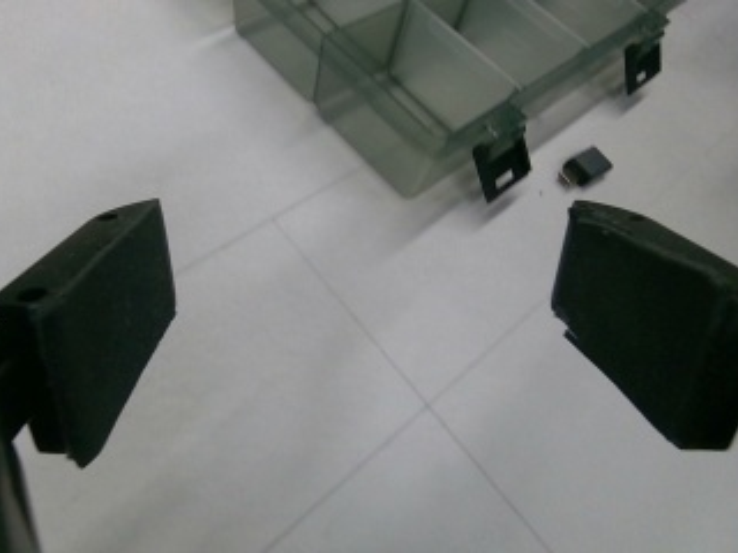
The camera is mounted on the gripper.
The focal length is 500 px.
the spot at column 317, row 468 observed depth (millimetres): 162
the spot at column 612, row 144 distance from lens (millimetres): 262
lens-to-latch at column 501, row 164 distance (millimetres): 212
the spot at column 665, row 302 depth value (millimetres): 81
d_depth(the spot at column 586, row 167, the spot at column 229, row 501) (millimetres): 88
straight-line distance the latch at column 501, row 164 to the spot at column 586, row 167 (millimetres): 54
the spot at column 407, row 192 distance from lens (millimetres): 212
